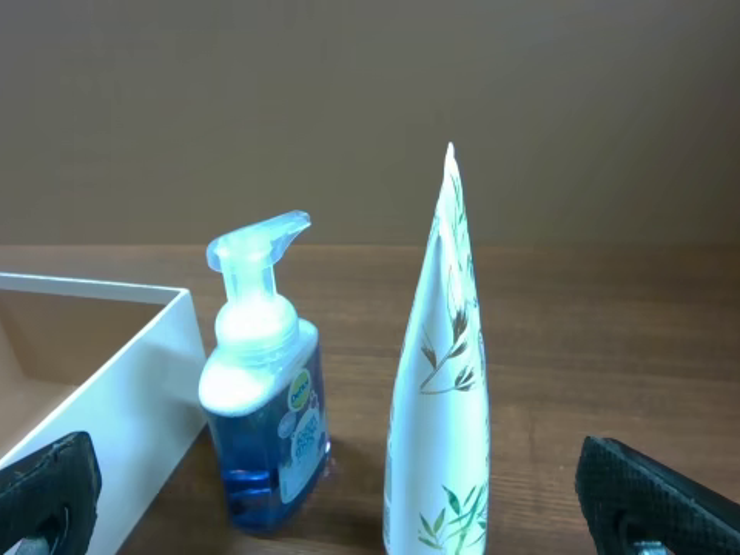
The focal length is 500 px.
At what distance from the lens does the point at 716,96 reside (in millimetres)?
518

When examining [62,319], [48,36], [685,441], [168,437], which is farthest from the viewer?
[48,36]

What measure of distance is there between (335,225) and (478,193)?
7.00 inches

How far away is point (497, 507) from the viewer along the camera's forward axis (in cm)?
29.4

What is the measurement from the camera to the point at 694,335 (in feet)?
1.441

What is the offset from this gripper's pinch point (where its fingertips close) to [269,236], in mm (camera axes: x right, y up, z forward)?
(-45, 54, 142)

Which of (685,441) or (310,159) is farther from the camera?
(310,159)

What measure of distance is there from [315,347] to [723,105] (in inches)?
20.19

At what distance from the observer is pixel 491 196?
0.591 metres

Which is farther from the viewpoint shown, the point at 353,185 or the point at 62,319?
the point at 353,185

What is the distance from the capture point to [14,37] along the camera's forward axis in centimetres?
54.1

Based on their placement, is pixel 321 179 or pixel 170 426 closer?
pixel 170 426

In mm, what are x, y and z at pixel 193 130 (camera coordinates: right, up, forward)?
(-208, 173, 579)

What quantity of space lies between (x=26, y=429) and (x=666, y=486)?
420 millimetres

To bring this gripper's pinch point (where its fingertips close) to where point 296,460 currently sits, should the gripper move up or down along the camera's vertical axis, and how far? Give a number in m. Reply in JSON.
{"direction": "down", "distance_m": 0.067}

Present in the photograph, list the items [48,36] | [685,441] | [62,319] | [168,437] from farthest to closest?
[48,36], [62,319], [685,441], [168,437]

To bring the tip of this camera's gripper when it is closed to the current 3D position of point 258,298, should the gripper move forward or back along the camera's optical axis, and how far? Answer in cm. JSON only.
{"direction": "forward", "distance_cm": 14.0}

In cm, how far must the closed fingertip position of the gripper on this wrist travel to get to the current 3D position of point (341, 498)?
22.9

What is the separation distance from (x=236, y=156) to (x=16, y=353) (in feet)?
1.031

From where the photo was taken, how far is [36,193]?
0.637 meters

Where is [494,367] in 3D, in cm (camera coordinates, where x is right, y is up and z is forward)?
(10.0, -7.3, 40.8)

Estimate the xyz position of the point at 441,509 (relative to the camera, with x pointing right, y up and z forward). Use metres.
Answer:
(0.022, -0.071, 0.154)

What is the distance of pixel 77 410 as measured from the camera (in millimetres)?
233

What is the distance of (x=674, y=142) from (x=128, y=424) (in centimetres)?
58.0

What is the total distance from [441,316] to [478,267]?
1.453 ft

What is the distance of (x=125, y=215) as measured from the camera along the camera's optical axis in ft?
2.109

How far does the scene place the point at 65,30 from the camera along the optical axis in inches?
21.00
